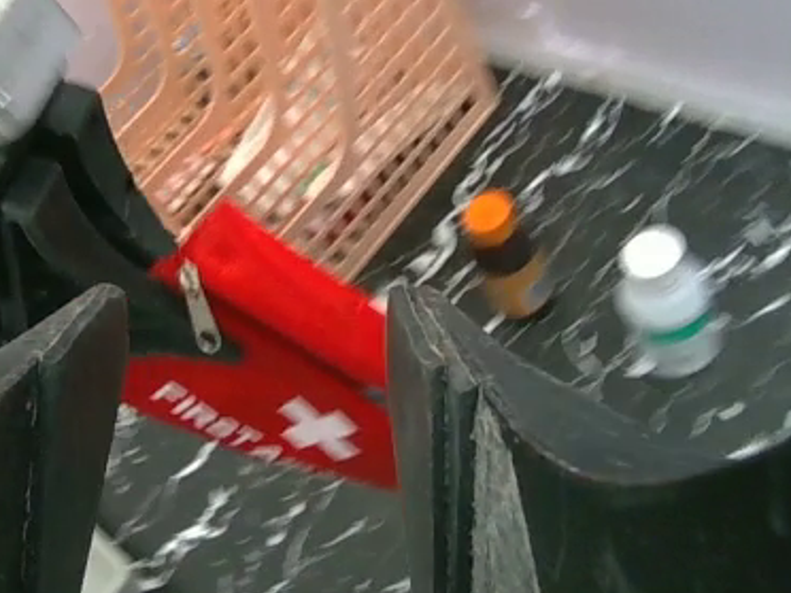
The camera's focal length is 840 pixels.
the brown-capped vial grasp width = 40 millimeters
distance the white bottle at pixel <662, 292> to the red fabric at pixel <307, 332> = 243 millimeters
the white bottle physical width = 48 millimeters
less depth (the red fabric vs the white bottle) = the red fabric
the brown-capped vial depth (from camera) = 517 millimeters
